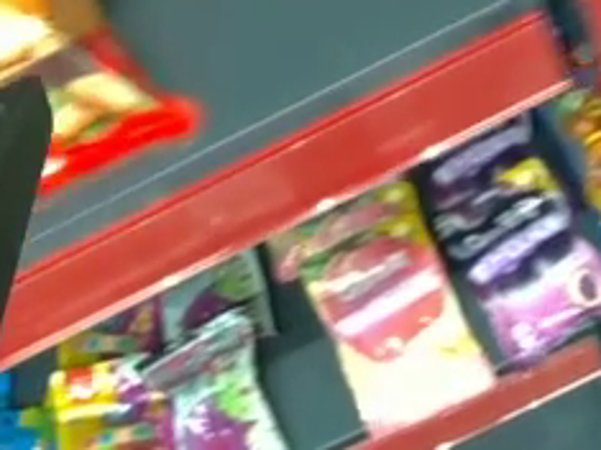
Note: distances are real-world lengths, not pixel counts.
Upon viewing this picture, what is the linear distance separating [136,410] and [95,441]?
0.045m

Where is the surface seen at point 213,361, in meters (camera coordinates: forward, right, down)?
(0.758, -0.075, 0.120)

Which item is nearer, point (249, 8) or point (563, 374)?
point (249, 8)

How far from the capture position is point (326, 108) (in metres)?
0.356

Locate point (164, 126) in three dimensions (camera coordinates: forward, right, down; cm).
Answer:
(36.8, -5.9, -4.3)

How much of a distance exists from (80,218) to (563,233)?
18.23 inches

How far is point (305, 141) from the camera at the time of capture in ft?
1.172

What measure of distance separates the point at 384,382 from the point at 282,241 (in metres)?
0.171

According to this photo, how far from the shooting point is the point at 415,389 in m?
0.709

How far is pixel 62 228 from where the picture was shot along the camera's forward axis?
0.373m

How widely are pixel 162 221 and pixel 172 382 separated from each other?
430 millimetres

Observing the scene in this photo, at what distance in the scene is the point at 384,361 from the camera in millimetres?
719

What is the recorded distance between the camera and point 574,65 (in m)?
0.358

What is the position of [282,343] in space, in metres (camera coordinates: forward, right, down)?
(0.774, -0.015, 0.107)

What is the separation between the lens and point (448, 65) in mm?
353

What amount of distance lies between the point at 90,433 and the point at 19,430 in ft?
0.282

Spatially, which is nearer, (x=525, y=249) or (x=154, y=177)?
(x=154, y=177)

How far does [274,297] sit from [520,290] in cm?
22.7

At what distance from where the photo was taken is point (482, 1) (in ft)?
1.142

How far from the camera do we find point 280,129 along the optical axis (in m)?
0.358

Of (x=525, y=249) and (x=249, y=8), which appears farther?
(x=525, y=249)
